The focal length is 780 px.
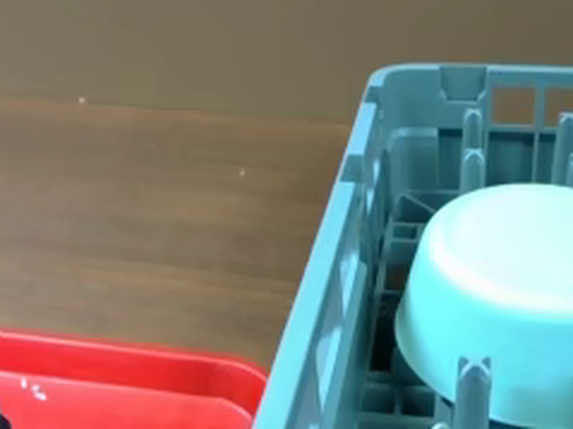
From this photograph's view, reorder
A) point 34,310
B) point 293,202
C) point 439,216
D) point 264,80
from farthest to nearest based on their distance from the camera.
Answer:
1. point 264,80
2. point 293,202
3. point 34,310
4. point 439,216

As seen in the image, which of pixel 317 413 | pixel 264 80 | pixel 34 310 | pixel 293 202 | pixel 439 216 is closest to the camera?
pixel 317 413

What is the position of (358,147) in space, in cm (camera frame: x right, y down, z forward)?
(3.6, -3.3, 37.6)

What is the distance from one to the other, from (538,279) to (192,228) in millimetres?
280

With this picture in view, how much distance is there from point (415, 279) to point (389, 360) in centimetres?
7.4

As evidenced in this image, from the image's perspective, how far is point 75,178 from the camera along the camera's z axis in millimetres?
592

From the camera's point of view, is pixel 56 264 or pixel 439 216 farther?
pixel 56 264

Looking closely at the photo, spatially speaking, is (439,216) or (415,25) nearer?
(439,216)

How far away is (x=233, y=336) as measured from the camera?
1.377ft

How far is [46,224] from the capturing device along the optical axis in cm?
53.7

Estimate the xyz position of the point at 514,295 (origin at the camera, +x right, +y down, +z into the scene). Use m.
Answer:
(0.083, 0.030, 0.278)

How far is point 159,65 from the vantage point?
68.1cm

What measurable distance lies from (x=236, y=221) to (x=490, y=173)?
0.554 feet

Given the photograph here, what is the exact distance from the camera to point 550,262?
0.953 ft

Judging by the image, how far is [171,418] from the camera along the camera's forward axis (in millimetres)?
367

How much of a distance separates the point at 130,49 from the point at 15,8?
111mm

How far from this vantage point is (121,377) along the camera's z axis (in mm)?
388

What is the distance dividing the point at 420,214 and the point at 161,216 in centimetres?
17.5

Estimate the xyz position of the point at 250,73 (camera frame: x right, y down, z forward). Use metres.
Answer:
(-0.029, -0.120, 0.656)

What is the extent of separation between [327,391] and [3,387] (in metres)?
0.18

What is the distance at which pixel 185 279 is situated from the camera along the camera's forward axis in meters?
0.47

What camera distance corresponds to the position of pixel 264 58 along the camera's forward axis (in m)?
0.65

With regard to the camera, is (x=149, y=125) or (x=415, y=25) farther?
(x=149, y=125)
